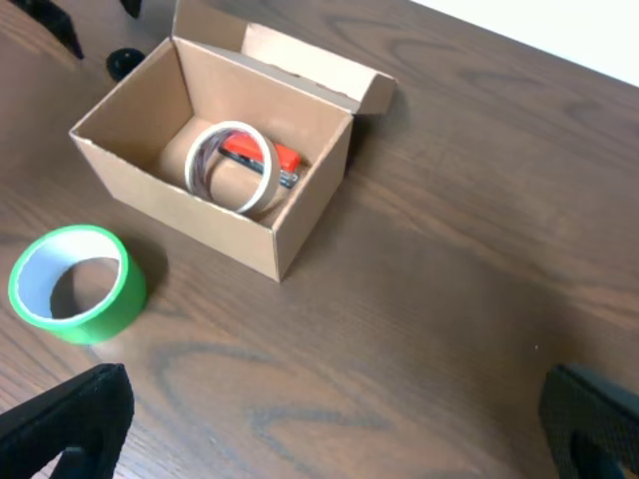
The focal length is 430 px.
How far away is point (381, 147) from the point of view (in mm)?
481

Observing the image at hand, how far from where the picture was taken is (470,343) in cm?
38.2

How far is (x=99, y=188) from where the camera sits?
44.0 cm

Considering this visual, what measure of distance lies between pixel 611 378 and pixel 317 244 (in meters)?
0.291

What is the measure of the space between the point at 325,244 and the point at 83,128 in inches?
9.03

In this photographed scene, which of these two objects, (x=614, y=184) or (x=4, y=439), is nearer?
(x=4, y=439)

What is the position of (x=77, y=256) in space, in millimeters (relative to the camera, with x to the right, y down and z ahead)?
(-217, 15, 393)

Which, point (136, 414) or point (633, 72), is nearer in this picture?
point (136, 414)

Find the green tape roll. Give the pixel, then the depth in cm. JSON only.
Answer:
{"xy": [104, 308], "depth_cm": 33.7}

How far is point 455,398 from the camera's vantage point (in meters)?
0.360

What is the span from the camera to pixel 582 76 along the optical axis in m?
0.550

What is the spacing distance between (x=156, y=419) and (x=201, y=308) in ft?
0.314

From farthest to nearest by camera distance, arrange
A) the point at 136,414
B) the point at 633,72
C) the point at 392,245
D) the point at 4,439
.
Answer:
the point at 633,72
the point at 392,245
the point at 136,414
the point at 4,439

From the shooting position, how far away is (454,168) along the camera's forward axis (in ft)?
1.545

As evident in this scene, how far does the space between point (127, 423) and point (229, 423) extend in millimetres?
270

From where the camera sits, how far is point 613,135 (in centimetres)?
50.5

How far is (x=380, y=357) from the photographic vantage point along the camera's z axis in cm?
37.4

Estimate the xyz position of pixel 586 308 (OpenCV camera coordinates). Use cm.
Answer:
(25.5, 6.5, 40.2)
